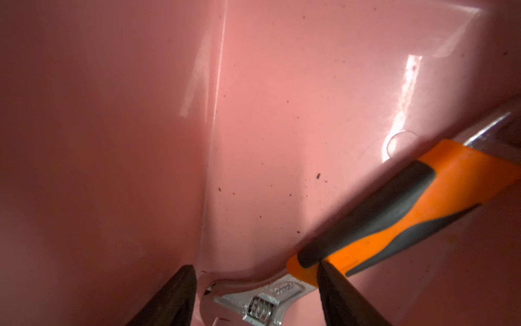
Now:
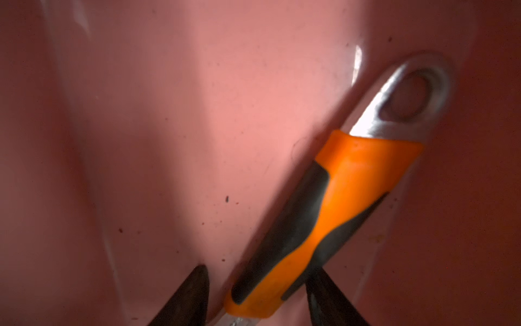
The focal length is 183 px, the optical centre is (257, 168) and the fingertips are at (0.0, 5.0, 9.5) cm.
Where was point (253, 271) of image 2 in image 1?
[329, 243]
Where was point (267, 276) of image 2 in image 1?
[342, 249]
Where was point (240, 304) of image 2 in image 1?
[306, 268]
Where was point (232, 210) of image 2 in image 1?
[320, 187]
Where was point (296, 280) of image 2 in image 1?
[367, 260]
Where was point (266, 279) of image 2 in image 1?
[340, 252]
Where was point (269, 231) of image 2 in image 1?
[352, 212]
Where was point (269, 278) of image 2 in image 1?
[343, 251]
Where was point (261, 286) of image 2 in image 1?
[332, 257]
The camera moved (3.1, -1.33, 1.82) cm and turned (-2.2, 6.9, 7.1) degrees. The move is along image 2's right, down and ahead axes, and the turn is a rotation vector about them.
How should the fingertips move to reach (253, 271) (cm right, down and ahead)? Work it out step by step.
Same point in image 1: (329, 243)
Lens distortion: small
With the camera's turn undone = (329, 243) rotated by (2.2, -6.9, -7.1) degrees = (312, 224)
Shift in x = 312 - 253 = 59 px
Pixels from centre = 312 - 257 = 55 px
Depth = (focal length * move right - pixels from centre * move ahead) / shift = (183 * 3.1 - 55 * 1.82) / 59 = (567.3 - 100.1) / 59 = 467.2 / 59 = 7.9 cm
Right of the camera ~ -0.2 cm
Down from the camera ~ 4.2 cm
Offset = (right, down, depth) - fingertips = (-0.2, 4.2, 7.9) - (0.0, 5.0, 9.5) = (-0.2, -0.8, -1.6) cm
Between the fingers? maybe
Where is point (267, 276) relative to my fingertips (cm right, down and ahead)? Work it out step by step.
Same point in image 1: (342, 249)
Lens distortion: small
With the camera's turn undone = (342, 249) rotated by (2.2, -6.9, -7.1) degrees = (324, 228)
Shift in x = 324 - 267 = 57 px
Pixels from centre = 324 - 257 = 67 px
Depth = (focal length * move right - pixels from centre * move ahead) / shift = (183 * 3.1 - 67 * 1.82) / 57 = (567.3 - 121.94) / 57 = 445.36 / 57 = 7.8 cm
Right of the camera ~ 0.4 cm
Down from the camera ~ 4.3 cm
Offset = (right, down, depth) - fingertips = (0.4, 4.3, 7.8) - (0.0, 5.0, 9.5) = (0.4, -0.7, -1.7) cm
Between the fingers? maybe
